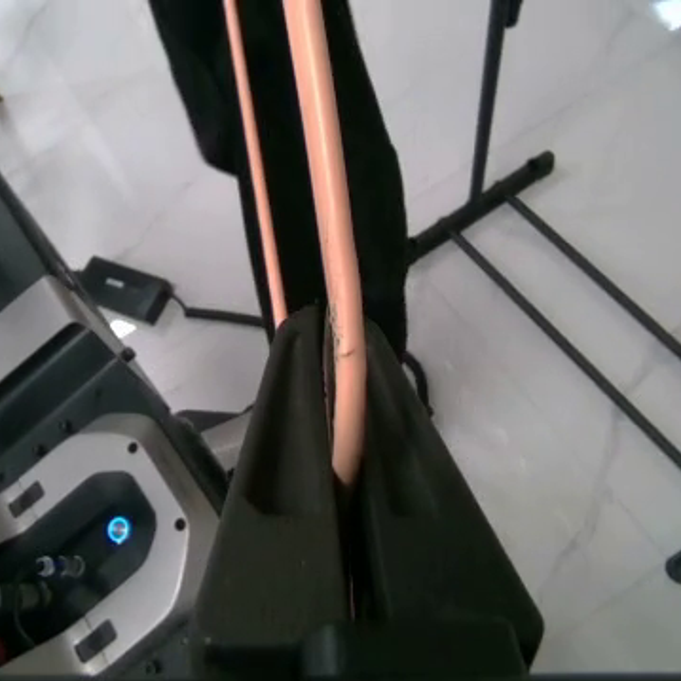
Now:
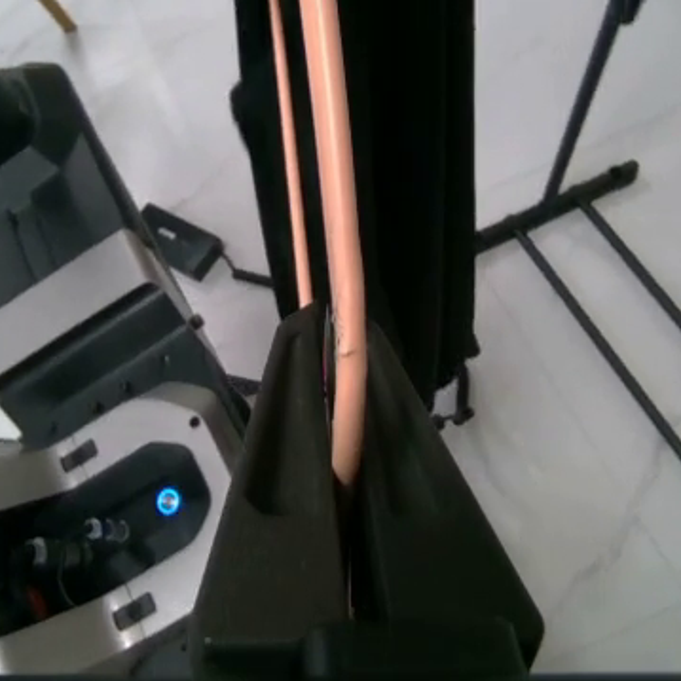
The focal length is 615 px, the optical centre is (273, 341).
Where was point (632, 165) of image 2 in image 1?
[548, 156]
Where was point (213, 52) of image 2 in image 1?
[138, 105]
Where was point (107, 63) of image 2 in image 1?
[37, 127]
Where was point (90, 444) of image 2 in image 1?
[35, 486]
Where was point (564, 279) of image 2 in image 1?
[502, 271]
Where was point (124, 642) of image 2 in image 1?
[89, 672]
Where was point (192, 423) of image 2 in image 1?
[131, 450]
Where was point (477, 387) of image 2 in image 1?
[434, 386]
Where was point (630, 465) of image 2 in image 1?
[592, 439]
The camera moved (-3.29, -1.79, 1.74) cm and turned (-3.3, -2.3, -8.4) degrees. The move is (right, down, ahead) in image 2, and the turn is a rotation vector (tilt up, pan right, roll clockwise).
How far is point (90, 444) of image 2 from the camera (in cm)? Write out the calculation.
Same point in image 1: (35, 486)
Lens distortion: small
Corrected for the turn = (35, 486) rotated by (3.3, 2.3, 8.4) degrees = (50, 414)
Shift in x = 50 - 90 = -40 px
Pixels from centre = 50 - 273 = -223 px
Depth = (focal length * move right - pixels from centre * move ahead) / shift = (615 * (-3.29) - (-223) * 1.74) / (-40) = (-2023.35 - (-388.02)) / (-40) = -1635.33 / (-40) = 40.9 cm
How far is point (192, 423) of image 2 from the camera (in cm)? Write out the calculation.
Same point in image 1: (131, 450)
Lens distortion: small
Corrected for the turn = (131, 450) rotated by (3.3, 2.3, 8.4) degrees = (146, 393)
Shift in x = 146 - 192 = -46 px
Pixels from centre = 146 - 273 = -127 px
Depth = (focal length * move right - pixels from centre * move ahead) / shift = (615 * (-3.29) - (-127) * 1.74) / (-46) = (-2023.35 - (-220.98)) / (-46) = -1802.37 / (-46) = 39.2 cm
